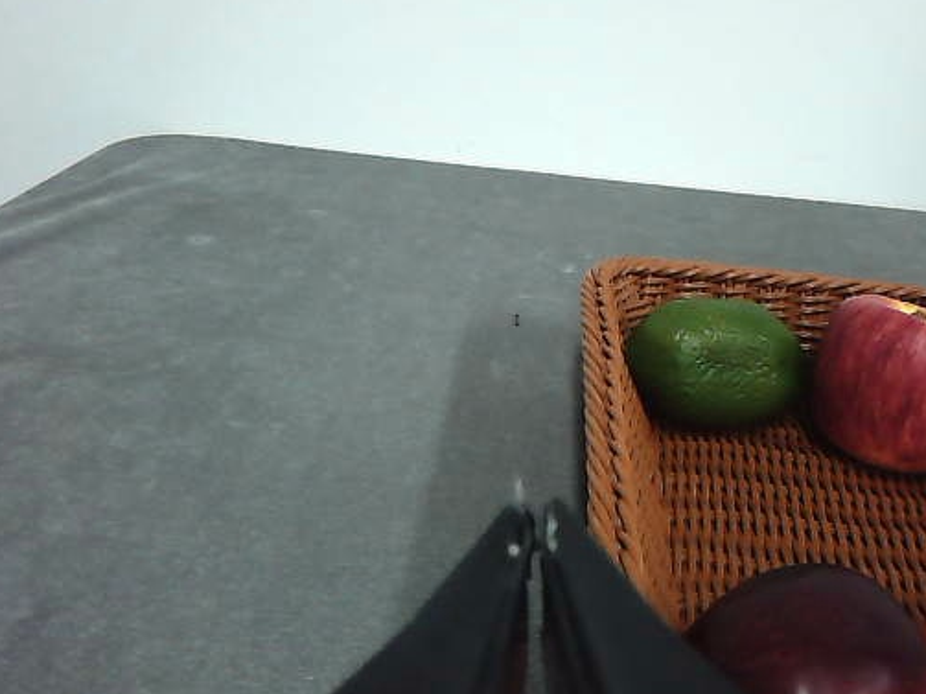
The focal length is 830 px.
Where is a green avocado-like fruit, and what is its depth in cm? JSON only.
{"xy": [717, 361], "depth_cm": 35.1}
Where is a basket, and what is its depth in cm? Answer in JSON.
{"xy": [621, 440], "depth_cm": 27.3}
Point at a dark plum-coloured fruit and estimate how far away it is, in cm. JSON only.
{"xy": [823, 661], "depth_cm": 19.4}
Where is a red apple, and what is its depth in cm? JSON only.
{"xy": [906, 380], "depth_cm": 33.1}
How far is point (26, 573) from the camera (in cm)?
27.8
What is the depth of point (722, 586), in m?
0.30
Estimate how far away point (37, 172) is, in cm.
74.1
